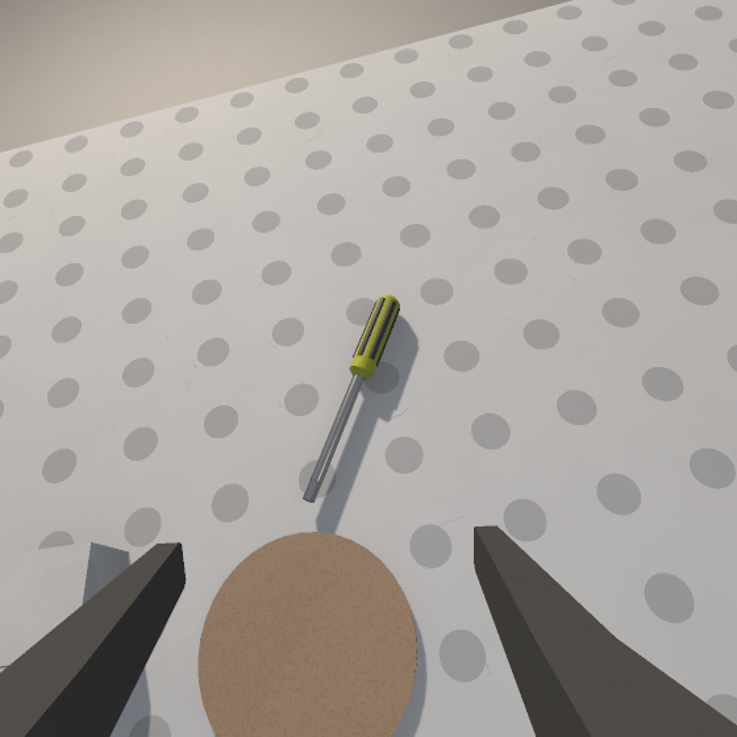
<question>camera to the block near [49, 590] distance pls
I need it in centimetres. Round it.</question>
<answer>22 cm</answer>
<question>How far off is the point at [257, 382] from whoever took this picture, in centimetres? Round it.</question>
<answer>29 cm</answer>
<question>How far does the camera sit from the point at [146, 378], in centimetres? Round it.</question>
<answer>30 cm</answer>
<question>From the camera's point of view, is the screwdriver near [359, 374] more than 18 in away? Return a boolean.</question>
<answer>false</answer>
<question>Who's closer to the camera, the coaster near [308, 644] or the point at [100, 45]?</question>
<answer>the coaster near [308, 644]</answer>
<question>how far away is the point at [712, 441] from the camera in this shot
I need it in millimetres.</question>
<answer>242 mm</answer>
